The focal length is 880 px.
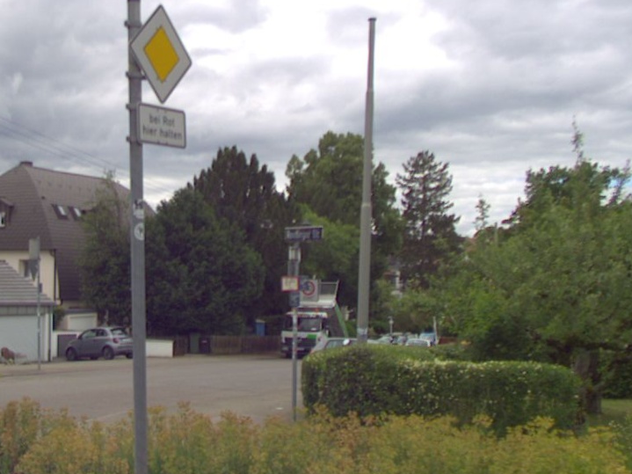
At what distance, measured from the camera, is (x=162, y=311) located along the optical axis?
4419 cm

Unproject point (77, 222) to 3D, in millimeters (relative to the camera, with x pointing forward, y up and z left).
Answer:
(46513, 830, 12897)

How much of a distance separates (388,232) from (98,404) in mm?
65644

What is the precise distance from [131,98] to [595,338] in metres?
8.63

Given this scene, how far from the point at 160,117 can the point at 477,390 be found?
6.52 m

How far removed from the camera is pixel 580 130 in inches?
560

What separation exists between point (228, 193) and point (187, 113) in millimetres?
47879

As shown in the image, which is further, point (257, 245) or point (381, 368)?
point (257, 245)

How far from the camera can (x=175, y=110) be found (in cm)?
528

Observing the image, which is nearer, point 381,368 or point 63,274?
point 381,368

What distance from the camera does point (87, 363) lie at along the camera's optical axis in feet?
108

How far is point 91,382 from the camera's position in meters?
23.3

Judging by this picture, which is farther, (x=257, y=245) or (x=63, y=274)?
(x=257, y=245)

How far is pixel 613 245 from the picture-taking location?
13.7 meters

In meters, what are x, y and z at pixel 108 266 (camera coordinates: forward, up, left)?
(44.66, -1.40, 10.71)

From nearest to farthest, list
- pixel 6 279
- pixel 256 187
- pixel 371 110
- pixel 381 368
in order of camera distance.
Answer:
pixel 381 368
pixel 371 110
pixel 6 279
pixel 256 187

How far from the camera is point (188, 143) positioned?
17.0 ft

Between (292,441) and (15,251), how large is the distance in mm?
40236

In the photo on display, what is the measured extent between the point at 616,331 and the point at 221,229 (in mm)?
35695

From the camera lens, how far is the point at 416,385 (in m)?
10.6

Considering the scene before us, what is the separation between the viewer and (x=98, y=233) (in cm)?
4600

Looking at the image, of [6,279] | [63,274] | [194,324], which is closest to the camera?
[6,279]

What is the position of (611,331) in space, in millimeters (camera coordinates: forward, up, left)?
(12329, -1218, -3676)
